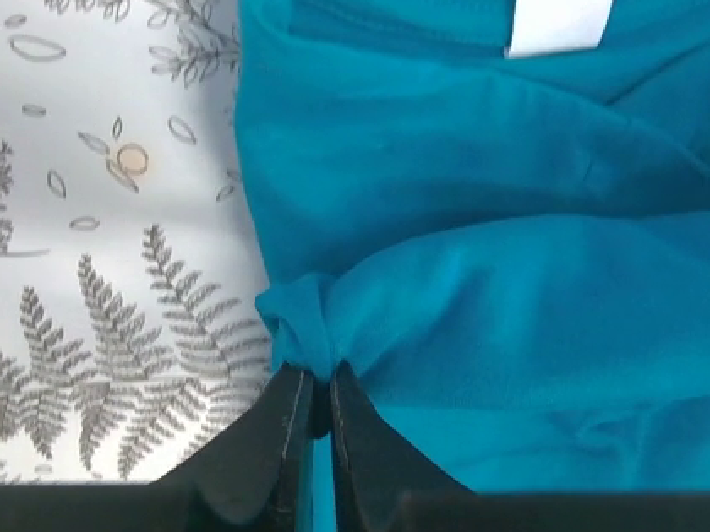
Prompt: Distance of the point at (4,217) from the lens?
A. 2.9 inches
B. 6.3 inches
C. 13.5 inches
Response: B

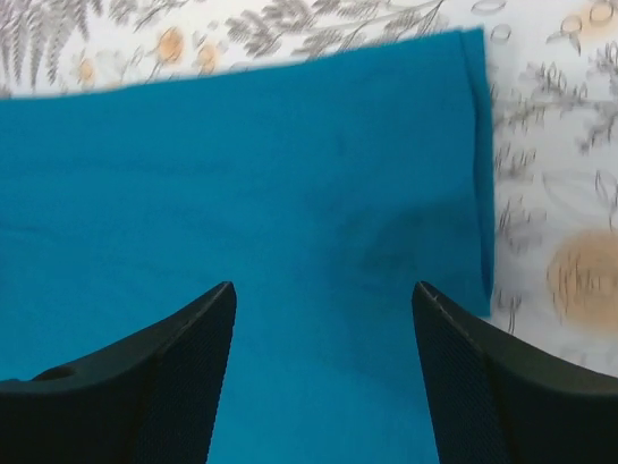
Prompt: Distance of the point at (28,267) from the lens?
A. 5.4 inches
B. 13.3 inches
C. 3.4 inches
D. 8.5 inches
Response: B

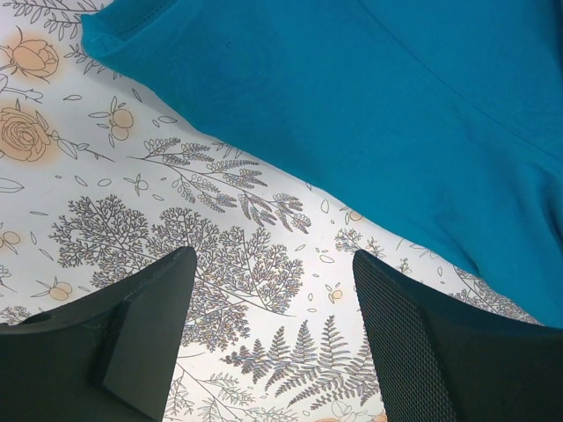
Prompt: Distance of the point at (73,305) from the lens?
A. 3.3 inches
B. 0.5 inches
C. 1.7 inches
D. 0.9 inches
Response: A

